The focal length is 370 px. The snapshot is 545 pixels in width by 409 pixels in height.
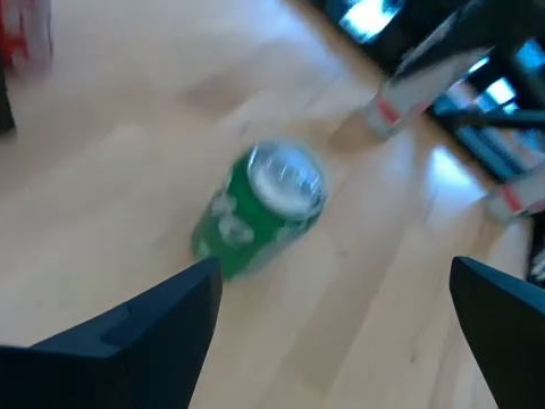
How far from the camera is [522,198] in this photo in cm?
46.6

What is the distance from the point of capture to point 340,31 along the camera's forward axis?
0.550 m

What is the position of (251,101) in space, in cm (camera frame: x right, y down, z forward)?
(-2.2, -11.3, 40.9)

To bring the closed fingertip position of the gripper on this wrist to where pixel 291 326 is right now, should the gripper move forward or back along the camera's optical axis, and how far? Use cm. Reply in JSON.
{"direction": "forward", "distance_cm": 20.3}

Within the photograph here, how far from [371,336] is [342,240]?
0.098 meters

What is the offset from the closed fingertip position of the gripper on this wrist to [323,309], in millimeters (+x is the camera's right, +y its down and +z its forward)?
(28, 75, 223)

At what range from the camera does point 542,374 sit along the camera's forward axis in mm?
66

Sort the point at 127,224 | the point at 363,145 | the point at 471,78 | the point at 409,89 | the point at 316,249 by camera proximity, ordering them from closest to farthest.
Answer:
the point at 127,224
the point at 316,249
the point at 409,89
the point at 363,145
the point at 471,78

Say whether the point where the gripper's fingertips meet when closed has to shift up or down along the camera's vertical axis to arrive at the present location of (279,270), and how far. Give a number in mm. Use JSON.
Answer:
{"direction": "down", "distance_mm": 40}

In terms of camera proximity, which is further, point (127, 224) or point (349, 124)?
point (349, 124)

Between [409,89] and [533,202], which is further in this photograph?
[533,202]

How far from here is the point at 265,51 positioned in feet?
1.502

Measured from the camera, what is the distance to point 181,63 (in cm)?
39.2

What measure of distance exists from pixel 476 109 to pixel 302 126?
282 mm

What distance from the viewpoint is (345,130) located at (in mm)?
455

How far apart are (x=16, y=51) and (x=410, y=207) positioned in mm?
410

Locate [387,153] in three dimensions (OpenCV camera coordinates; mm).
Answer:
(151, -66, 470)

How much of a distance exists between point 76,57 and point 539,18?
355 millimetres

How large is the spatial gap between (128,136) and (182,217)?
0.284ft

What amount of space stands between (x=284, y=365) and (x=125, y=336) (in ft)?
0.843

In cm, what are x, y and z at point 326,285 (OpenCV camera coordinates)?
(5.1, 7.7, 34.4)

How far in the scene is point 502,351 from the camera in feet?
0.255

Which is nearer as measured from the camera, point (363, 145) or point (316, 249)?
point (316, 249)

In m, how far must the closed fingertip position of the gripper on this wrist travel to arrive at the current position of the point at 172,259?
0.213

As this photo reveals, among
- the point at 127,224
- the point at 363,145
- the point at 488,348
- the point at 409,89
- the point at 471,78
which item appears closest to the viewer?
the point at 488,348

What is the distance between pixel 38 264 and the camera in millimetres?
259

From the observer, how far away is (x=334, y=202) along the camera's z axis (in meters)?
0.394
